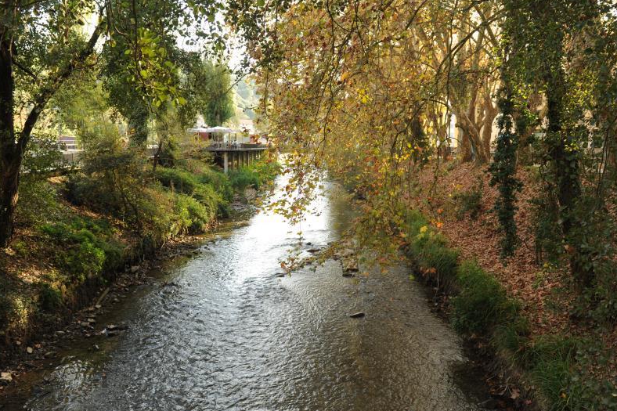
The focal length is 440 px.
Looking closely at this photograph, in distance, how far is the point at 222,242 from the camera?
17.1 meters

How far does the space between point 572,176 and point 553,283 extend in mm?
5729

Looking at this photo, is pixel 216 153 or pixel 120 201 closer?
pixel 120 201

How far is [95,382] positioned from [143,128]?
1637 cm

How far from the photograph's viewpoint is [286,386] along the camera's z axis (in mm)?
7461

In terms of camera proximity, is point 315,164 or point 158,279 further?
point 158,279

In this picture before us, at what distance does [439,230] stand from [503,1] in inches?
296

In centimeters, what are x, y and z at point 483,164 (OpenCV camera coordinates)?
(734, -175, 1858)

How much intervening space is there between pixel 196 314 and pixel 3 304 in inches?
150

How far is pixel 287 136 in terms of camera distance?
7.41 m

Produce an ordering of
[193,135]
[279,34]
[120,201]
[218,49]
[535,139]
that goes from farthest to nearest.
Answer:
1. [193,135]
2. [120,201]
3. [279,34]
4. [535,139]
5. [218,49]

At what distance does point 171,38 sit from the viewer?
614 cm

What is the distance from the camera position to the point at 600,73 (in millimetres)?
3247

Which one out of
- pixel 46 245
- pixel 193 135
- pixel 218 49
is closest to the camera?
pixel 218 49

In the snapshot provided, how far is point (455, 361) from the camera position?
816 cm

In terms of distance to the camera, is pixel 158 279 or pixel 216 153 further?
pixel 216 153

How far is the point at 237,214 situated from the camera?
77.5ft

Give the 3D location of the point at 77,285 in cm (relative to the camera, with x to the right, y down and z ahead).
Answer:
(-544, 187, 1022)

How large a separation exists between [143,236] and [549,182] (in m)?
12.2

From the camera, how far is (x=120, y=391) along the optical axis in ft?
23.5

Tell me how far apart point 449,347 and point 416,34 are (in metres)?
9.44

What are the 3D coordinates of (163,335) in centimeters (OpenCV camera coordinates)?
(-302, 269, 909)

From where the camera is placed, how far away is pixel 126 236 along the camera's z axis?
45.5 ft
